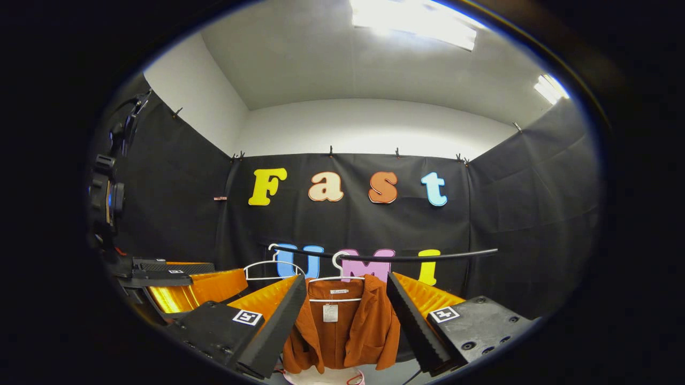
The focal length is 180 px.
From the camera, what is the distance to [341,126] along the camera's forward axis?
5.876 feet

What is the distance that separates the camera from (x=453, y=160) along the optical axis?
1226mm

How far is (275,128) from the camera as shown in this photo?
1817 millimetres

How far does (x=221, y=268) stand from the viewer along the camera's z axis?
898 mm

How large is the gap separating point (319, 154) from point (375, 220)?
2.225ft

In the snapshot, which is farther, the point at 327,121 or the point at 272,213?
the point at 327,121

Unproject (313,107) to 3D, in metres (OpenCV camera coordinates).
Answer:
(-0.387, -1.321, 1.945)

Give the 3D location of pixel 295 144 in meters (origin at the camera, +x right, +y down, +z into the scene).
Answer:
(-0.514, -0.628, 1.700)

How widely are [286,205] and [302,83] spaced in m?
1.82

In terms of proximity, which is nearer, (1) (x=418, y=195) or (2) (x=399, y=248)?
(2) (x=399, y=248)

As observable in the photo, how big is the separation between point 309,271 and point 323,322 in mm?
527

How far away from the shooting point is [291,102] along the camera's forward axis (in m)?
2.03

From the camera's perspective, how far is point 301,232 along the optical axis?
1.03 meters

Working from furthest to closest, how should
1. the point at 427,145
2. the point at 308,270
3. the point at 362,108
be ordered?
the point at 362,108 → the point at 427,145 → the point at 308,270

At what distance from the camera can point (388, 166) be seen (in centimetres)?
119.1

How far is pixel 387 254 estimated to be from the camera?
3.149 ft

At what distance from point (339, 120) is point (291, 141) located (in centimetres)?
63.1

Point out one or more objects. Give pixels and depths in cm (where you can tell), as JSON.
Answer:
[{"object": "jacket", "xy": [348, 331]}, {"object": "bare hanger", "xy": [270, 268]}, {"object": "rail", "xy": [428, 258], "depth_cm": 34.7}]
